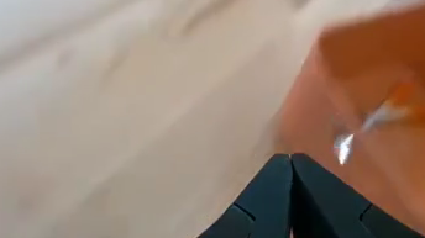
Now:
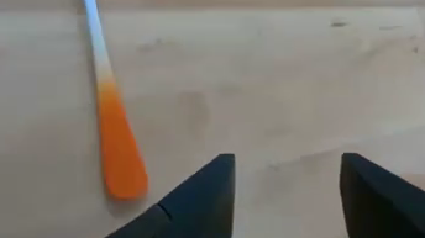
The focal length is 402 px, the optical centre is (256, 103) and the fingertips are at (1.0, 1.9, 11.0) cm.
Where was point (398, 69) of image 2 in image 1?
[154, 59]
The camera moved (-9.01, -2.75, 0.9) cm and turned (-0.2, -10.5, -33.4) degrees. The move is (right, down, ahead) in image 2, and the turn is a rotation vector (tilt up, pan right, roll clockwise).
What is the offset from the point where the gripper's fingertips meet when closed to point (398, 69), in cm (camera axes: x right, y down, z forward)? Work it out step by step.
In image 1: (154, 59)
Lens distortion: small
With the camera's turn undone = (154, 59) rotated by (0.2, 10.5, 33.4) degrees = (266, 31)
Disparity in x = 266 - 398 = -132 px
Pixels from centre = 266 - 256 = 10 px
Depth = (focal length * move right - pixels from centre * move ahead) / disparity = (402 * (-9.01) - 10 * 0.9) / (-132) = (-3622.02 - 9) / (-132) = -3631.02 / (-132) = 27.5 cm
Right of the camera = (x - centre x) * depth / focal length = (398 - 256) * 27.5 / 402 = 9.7 cm
Down from the camera = (y - centre y) * depth / focal length = (69 - 103) * 27.5 / 402 = -2.3 cm
Offset = (right, down, depth) - fingertips = (9.7, -2.3, 27.5) - (1.0, 1.9, 11.0) = (8.7, -4.2, 16.5) cm
Between the fingers? no
